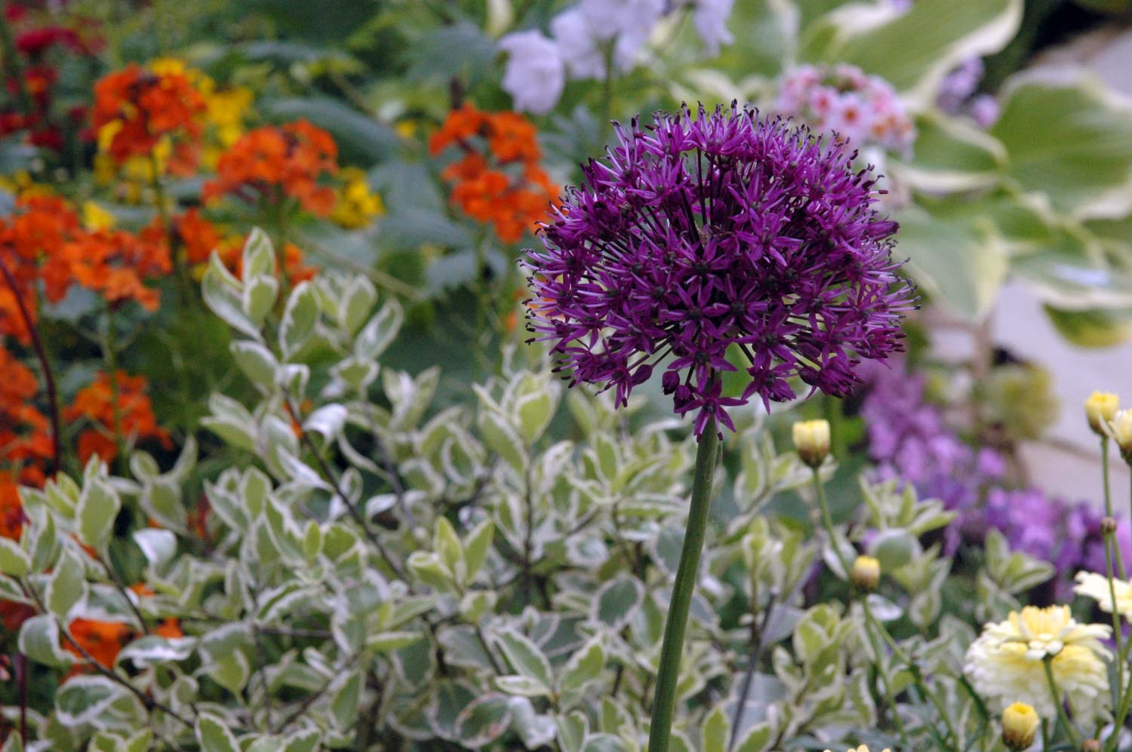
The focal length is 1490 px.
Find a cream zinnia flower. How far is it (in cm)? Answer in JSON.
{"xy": [1027, 652], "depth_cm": 39.2}
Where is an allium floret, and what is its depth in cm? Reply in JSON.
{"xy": [718, 262], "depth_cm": 33.7}
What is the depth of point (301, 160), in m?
0.613
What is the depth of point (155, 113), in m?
0.609
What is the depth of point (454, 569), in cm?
48.7
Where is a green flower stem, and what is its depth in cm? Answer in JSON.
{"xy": [683, 593], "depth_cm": 35.7}
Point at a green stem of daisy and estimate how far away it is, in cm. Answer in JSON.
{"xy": [873, 621], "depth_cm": 42.7}
